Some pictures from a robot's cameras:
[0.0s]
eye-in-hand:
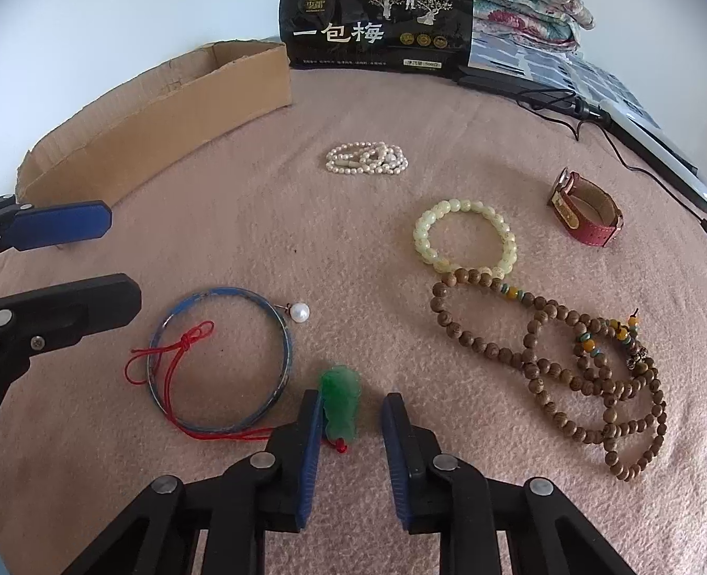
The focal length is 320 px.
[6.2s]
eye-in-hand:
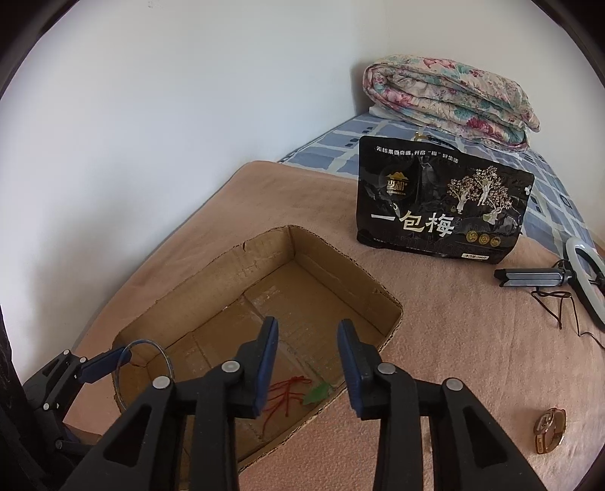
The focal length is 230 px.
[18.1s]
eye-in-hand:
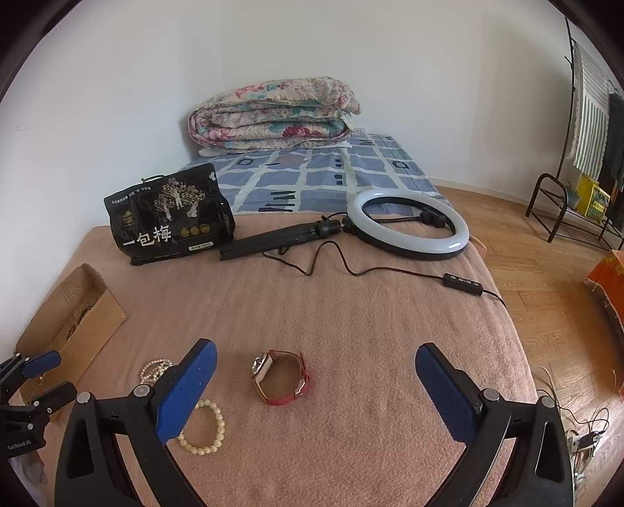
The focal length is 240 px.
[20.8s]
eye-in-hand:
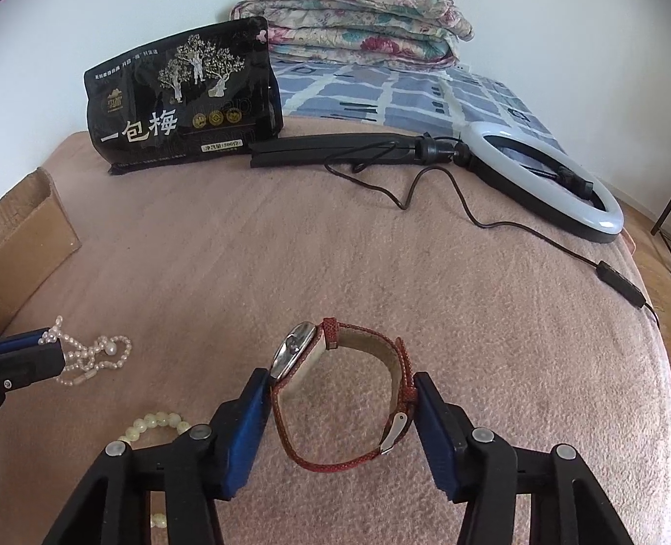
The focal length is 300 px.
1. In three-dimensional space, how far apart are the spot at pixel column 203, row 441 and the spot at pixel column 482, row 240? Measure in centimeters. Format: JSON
{"estimate_cm": 22.8}
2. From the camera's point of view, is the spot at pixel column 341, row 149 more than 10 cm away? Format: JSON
{"estimate": true}
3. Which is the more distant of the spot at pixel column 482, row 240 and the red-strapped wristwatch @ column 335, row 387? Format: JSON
{"estimate": "spot at pixel column 482, row 240"}
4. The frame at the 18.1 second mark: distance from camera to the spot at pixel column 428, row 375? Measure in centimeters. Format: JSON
{"estimate_cm": 9.0}
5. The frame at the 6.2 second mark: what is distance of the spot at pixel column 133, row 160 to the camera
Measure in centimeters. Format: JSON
{"estimate_cm": 26.7}
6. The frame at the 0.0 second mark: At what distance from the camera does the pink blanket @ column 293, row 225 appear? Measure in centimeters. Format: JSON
{"estimate_cm": 17.0}
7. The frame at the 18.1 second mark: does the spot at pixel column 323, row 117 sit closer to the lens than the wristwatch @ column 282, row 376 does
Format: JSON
{"estimate": false}
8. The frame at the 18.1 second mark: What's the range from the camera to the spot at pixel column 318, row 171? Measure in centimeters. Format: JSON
{"estimate_cm": 70.9}
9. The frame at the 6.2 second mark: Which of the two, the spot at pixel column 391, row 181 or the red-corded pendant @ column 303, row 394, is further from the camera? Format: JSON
{"estimate": "spot at pixel column 391, row 181"}
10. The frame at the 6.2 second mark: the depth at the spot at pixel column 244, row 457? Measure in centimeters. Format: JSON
{"estimate_cm": 15.1}
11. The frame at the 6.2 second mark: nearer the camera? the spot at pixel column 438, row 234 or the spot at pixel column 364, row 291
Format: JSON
{"estimate": "spot at pixel column 364, row 291"}
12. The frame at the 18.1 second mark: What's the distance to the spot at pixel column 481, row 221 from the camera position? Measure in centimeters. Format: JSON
{"estimate_cm": 108.9}
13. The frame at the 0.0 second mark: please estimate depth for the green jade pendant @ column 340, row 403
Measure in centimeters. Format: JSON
{"estimate_cm": 11.3}
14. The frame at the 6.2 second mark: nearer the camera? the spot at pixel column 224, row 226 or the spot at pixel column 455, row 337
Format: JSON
{"estimate": "spot at pixel column 455, row 337"}
